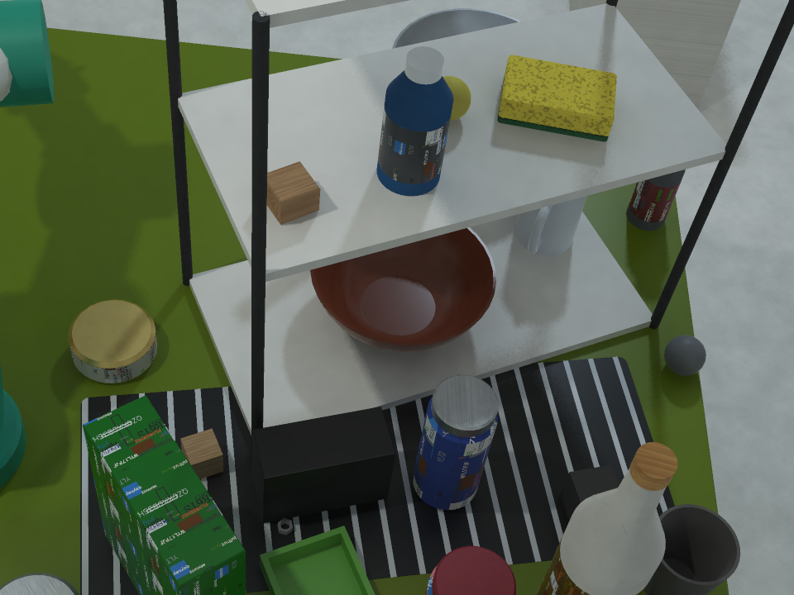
Operator: What's the depth of the ball near (685, 355) in this frame? Roughly is fine.
Robot: In this image, the depth of the ball near (685, 355) is roughly 1.24 m.
Operator: Let me know the depth of the nut near (283, 522). Roughly is fine.
Robot: The photo places the nut near (283, 522) at a depth of 1.11 m.
Operator: Range to the bottle near (415, 125)? Roughly is fine.
Robot: The z-distance from the camera to the bottle near (415, 125) is 0.96 m.
Operator: Estimate the distance between the camera and the jar near (455, 441). Roughly is fine.
Robot: The jar near (455, 441) has a depth from the camera of 1.04 m.
